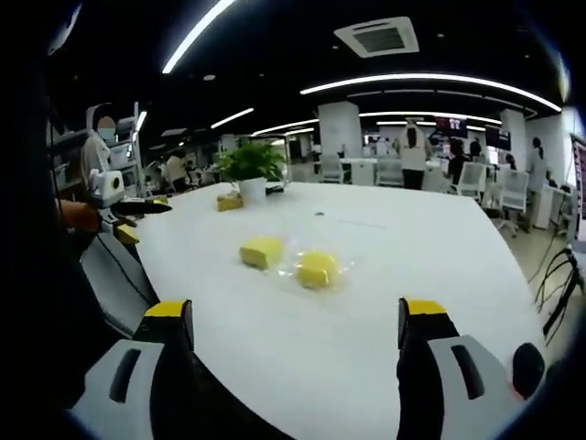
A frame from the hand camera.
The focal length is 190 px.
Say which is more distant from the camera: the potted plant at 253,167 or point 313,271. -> Looks like the potted plant at 253,167.
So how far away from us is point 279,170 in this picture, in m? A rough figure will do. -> Roughly 1.01 metres from the viewpoint.
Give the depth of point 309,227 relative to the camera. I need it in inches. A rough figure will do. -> Approximately 24 inches.
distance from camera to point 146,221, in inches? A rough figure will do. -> The depth is 37 inches.
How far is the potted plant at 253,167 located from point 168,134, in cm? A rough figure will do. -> They're about 582 centimetres apart.
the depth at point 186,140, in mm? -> That's 5049 millimetres.
